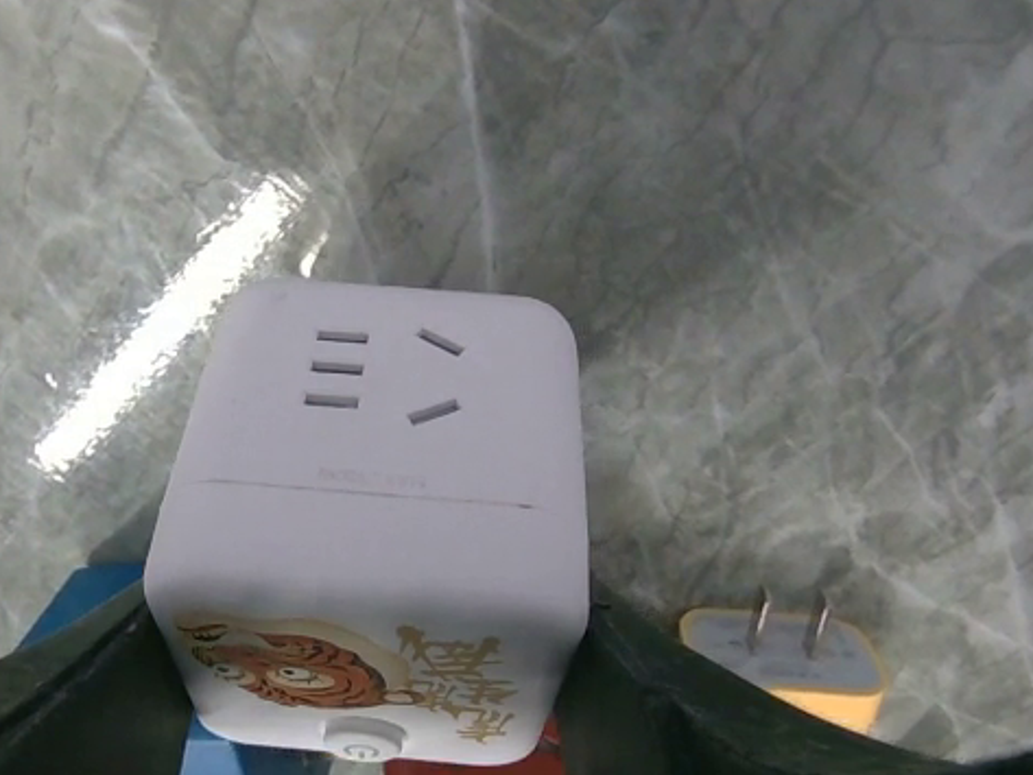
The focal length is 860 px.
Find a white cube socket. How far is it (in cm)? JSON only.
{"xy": [370, 575], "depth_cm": 10.8}
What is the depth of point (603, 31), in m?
0.148
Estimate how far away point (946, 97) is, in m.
0.147
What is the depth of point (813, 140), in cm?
15.3
